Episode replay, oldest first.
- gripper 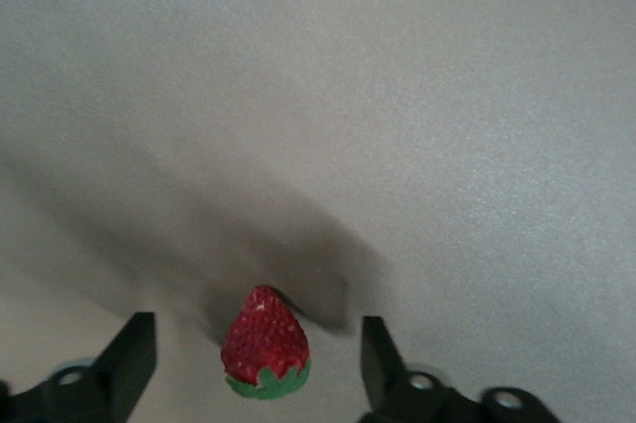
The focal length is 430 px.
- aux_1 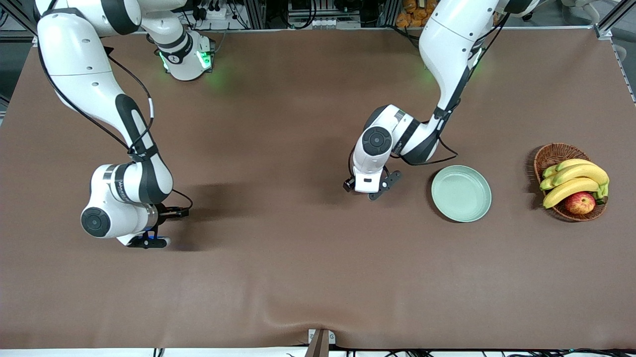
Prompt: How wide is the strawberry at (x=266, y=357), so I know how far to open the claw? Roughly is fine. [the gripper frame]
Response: 28 millimetres.

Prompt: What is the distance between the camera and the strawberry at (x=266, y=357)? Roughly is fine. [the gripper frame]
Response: 133 millimetres.

